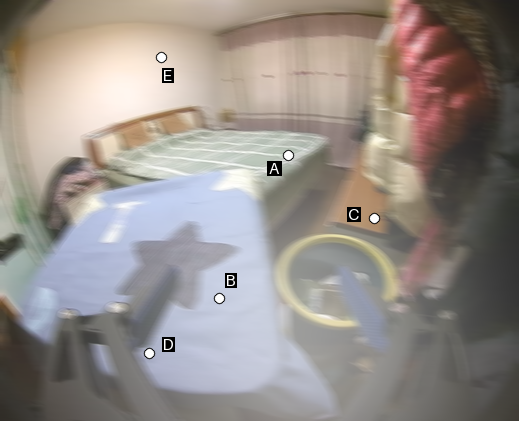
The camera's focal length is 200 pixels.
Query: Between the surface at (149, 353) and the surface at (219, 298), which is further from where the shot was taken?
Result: the surface at (219, 298)
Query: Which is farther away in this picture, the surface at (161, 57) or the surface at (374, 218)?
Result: The surface at (161, 57).
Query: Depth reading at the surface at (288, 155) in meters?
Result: Maybe 1.437 m.
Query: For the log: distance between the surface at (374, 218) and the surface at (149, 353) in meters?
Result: I get 0.803 m.
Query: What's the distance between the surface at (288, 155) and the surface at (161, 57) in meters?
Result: Around 2.631 m.
